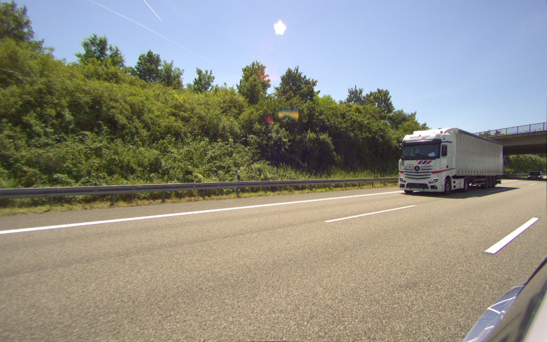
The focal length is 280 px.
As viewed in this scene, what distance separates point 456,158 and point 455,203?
22.0ft

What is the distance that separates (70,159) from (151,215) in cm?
671

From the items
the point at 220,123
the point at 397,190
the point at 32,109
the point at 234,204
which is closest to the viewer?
the point at 234,204

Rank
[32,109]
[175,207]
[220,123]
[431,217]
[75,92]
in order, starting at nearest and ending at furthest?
[431,217] → [175,207] → [32,109] → [75,92] → [220,123]

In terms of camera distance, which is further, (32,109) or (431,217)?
(32,109)

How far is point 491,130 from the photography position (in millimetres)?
54007

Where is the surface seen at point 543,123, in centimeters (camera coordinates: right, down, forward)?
(4188, -645, 4334)

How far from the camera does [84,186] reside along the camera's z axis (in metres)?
12.5

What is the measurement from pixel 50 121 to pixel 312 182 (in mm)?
15159

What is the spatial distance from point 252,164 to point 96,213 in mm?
11538

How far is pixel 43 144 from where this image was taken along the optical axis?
1380 centimetres

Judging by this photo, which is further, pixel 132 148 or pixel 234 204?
pixel 132 148

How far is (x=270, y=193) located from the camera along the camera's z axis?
16415 millimetres

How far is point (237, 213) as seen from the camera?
361 inches

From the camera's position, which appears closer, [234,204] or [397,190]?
[234,204]

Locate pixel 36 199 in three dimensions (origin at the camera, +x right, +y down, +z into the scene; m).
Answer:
(-9.11, 1.20, 11.03)

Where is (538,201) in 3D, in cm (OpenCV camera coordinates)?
(1229, 149, 1292)

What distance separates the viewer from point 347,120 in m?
30.5

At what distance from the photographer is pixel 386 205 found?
446 inches

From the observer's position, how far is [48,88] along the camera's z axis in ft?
50.7

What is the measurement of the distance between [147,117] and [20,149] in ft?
21.0

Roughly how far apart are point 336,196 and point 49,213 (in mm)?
11993

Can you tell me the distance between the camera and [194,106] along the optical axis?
21.9 metres
